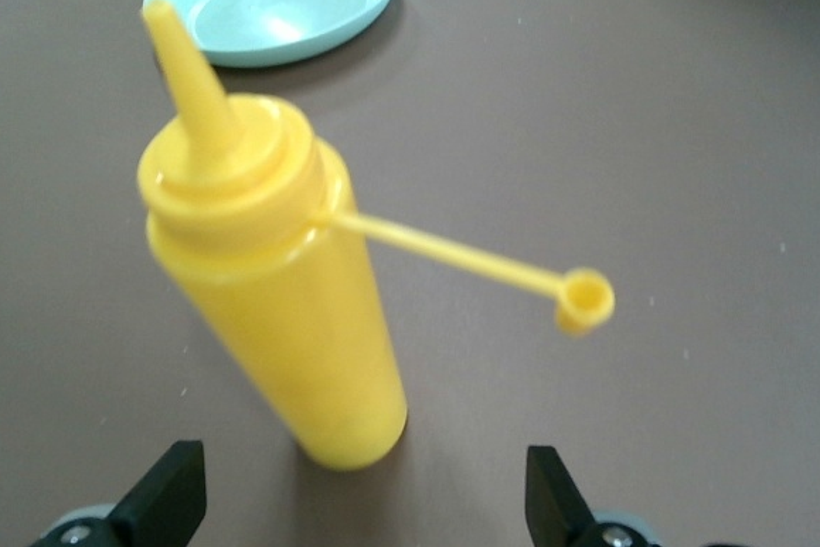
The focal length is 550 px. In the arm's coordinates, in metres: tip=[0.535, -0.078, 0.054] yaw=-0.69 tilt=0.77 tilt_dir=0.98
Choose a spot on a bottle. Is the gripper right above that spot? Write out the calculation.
Bottle: pixel (238, 177)
Going straight down, the gripper lands at: (394, 504)
Offset right in the picture: about -0.011 m
Offset up in the picture: about 0.024 m
Picture right, in the arm's axes = (cos(yaw), sin(yaw)) = (cos(-0.69), sin(-0.69)) = (0.771, -0.637)
Picture up, in the arm's axes = (-sin(yaw), cos(yaw)) = (0.637, 0.771)
Move = offset right * picture right + offset up * picture up = -0.011 * (0.771, -0.637) + 0.024 * (0.637, 0.771) = (0.007, 0.026) m
Target = tip + move = (0.535, -0.078) + (0.007, 0.026) = (0.542, -0.052) m
Distance to move = sqrt(0.007^2 + 0.026^2) = 0.027 m
Lined up (within 0.02 m)? 0.027 >= 0.02, so no
